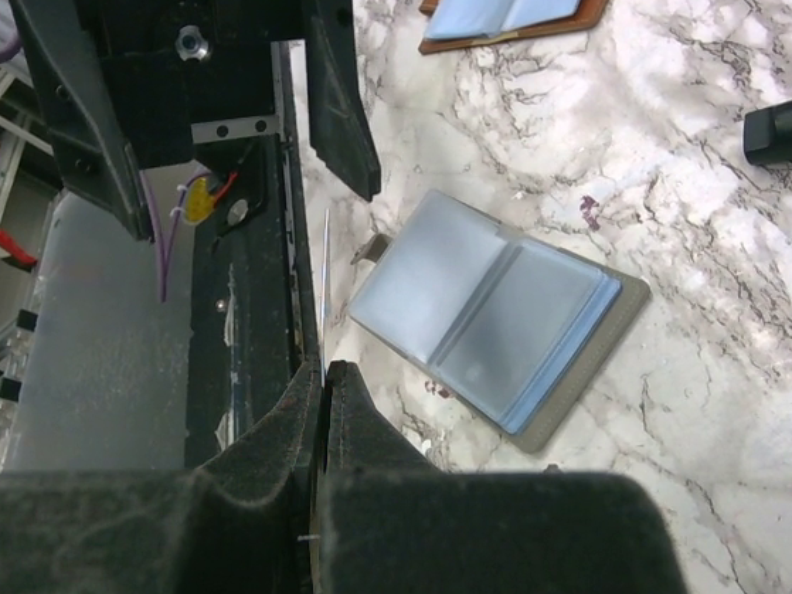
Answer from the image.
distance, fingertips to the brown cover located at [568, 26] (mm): 339
